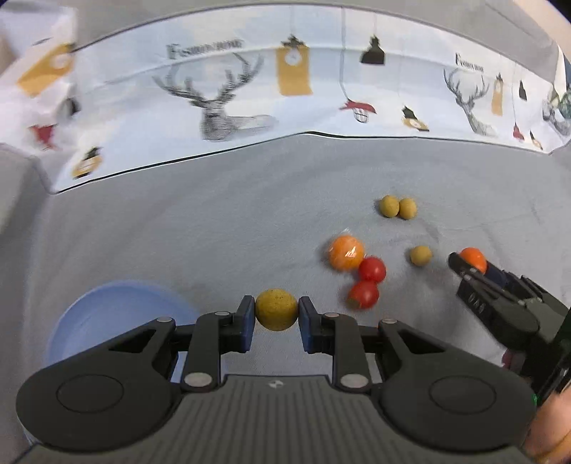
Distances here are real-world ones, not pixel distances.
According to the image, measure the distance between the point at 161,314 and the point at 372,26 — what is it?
1.891ft

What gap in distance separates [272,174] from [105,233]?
233 mm

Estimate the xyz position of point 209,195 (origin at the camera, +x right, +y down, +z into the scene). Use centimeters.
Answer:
(-8.6, -5.5, 32.1)

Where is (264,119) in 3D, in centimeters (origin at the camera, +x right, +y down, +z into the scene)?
(-2.2, -19.8, 40.5)

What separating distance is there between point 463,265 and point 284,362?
203 millimetres

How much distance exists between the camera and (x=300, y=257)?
0.29 metres

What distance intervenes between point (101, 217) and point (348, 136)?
1.266 feet

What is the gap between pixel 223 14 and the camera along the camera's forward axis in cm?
31.7

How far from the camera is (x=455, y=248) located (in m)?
0.30

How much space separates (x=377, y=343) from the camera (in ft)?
0.30

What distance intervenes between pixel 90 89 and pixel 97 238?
0.30m

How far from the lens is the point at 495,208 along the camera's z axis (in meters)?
0.35

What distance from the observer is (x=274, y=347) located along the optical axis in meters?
0.23

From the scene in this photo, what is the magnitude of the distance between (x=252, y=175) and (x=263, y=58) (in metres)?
0.24

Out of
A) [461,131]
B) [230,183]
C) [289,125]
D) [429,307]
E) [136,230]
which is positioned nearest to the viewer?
[429,307]

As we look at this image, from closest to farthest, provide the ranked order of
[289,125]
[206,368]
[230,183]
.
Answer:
[206,368] < [230,183] < [289,125]

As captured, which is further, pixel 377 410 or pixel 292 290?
pixel 292 290

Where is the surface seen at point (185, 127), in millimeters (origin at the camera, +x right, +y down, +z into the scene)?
(-153, -185, 393)

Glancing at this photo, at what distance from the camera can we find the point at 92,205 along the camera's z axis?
30.5 centimetres

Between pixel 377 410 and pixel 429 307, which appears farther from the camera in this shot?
pixel 429 307

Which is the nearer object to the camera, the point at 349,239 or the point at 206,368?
the point at 206,368

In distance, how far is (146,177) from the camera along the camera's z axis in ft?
1.09

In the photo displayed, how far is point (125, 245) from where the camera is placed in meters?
0.28
